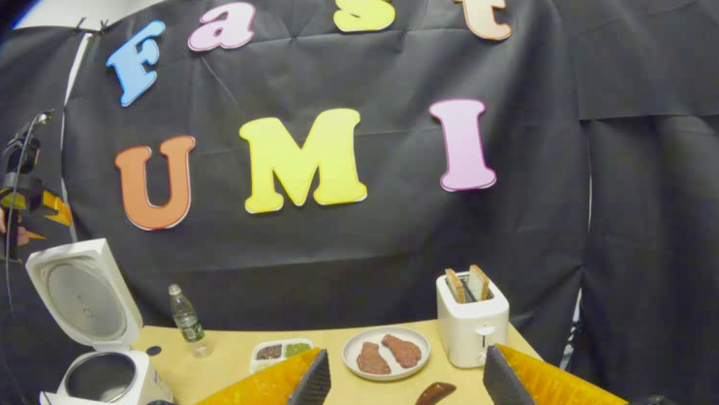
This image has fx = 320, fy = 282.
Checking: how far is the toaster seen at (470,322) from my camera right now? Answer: I'd estimate 19.9 inches.
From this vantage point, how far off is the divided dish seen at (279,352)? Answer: Depth: 26.4 inches.
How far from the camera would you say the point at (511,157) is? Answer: Looks like 34.8 inches.
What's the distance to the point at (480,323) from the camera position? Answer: The camera is 19.8 inches from the point at (480,323).
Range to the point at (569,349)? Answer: Approximately 34.3 inches.
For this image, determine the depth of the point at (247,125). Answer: Somewhere near 35.1 inches.
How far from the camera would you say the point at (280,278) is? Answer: Depth: 34.6 inches.
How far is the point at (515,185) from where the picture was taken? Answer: 34.7 inches or so.
